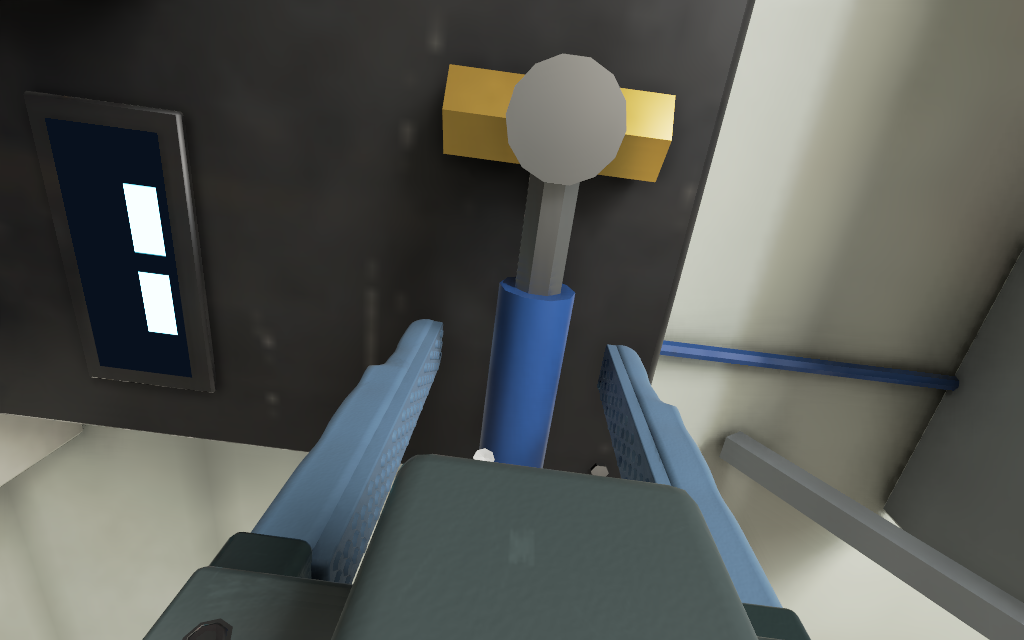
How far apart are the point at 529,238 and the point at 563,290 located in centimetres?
2.0

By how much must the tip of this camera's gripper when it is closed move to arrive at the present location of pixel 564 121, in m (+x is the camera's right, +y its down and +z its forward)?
(0.009, -0.058, -0.060)

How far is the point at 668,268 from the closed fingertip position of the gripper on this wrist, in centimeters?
6.9

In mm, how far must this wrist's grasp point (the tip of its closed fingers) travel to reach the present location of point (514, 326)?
39

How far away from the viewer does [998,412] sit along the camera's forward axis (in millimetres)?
328

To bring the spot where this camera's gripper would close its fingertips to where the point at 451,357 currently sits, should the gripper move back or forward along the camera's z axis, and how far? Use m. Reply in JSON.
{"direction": "forward", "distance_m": 0.035}

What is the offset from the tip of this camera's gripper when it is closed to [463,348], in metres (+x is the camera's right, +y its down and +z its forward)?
(-0.024, 0.000, 0.033)

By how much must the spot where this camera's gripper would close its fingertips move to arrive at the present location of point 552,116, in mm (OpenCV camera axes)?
(6, -59, -60)

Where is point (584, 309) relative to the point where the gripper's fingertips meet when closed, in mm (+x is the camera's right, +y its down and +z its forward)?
(26, -16, 25)

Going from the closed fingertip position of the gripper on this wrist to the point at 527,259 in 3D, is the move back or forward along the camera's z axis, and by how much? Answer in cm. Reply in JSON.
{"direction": "back", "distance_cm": 4.1}

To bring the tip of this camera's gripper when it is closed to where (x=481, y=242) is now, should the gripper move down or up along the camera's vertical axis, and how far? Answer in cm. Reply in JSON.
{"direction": "up", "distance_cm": 4.2}

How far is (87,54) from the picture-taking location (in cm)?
16.5

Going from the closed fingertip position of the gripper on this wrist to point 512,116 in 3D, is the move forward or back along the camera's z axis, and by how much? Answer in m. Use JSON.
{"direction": "back", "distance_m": 0.060}

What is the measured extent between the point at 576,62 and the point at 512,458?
10.9 cm

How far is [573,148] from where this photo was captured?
0.110 metres

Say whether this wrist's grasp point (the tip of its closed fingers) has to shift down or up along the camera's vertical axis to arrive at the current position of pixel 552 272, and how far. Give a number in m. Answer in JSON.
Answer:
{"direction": "up", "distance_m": 0.025}

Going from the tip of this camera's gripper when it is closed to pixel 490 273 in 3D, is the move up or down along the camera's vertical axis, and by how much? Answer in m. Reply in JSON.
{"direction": "up", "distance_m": 0.031}

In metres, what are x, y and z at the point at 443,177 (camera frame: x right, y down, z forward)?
(-0.025, -0.053, 0.176)

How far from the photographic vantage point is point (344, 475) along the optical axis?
0.088 meters
